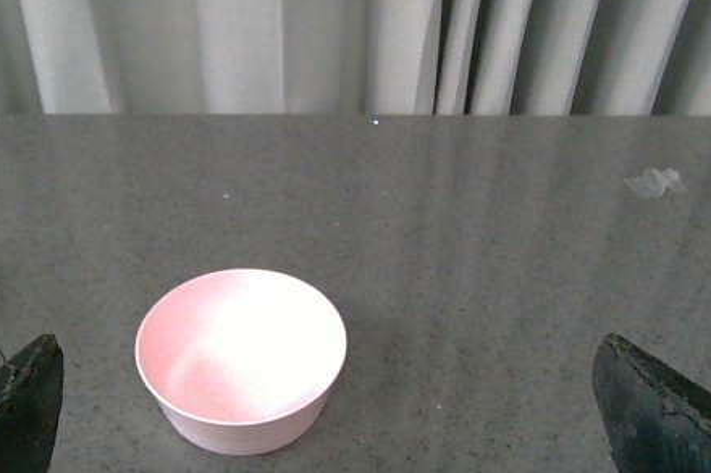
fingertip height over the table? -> 0.235 m
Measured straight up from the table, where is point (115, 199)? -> 0.000 m
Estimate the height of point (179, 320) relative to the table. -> 0.025 m
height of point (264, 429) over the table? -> 0.027 m
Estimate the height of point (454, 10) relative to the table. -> 0.126 m
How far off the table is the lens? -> 0.308 m
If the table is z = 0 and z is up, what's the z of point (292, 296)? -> 0.034 m
